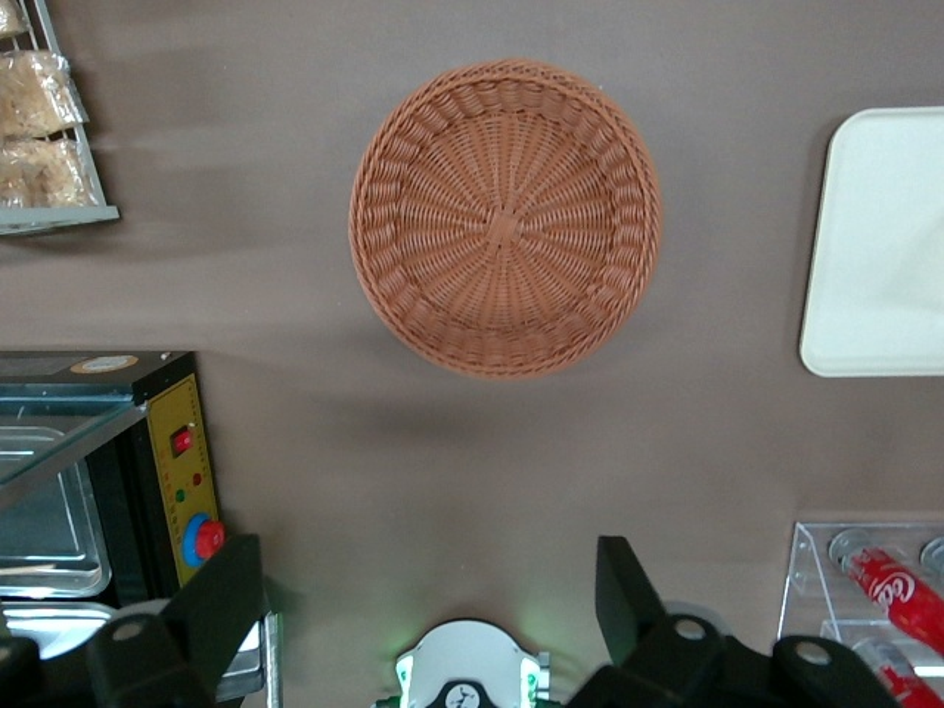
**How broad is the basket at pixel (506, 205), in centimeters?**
28.9 cm wide.

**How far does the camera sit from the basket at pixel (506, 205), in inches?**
About 22.6 in from the camera.

